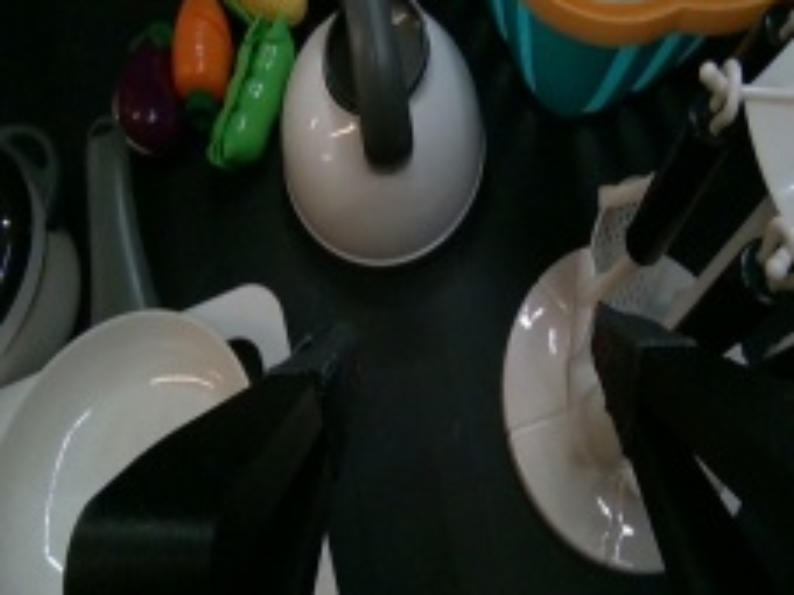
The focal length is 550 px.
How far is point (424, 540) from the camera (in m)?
0.276
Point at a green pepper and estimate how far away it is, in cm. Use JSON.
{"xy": [253, 103], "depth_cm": 32.8}
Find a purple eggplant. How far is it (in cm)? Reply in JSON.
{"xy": [148, 106], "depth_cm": 32.4}
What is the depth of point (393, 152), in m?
0.259
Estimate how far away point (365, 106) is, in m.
0.247
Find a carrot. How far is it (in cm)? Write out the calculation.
Pixel: (204, 54)
Edge pixels: (173, 54), (232, 54)
Size in the image = 232 − 173 = 59 px
Real size ≈ 3.5 cm
Depth = focal length × real size / size in the image = 550 × 3.5 / 59 = 32.6 cm
